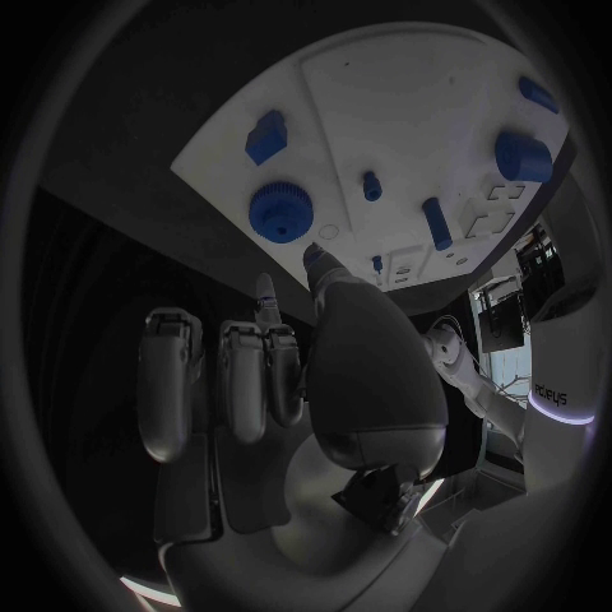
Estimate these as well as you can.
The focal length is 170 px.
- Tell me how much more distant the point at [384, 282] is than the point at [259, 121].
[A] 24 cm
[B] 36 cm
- A
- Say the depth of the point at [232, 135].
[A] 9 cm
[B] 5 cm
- A
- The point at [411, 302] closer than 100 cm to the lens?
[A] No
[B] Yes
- B
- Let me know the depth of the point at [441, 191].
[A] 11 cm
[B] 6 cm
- A
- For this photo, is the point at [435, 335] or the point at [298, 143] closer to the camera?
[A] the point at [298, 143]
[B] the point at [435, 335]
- A
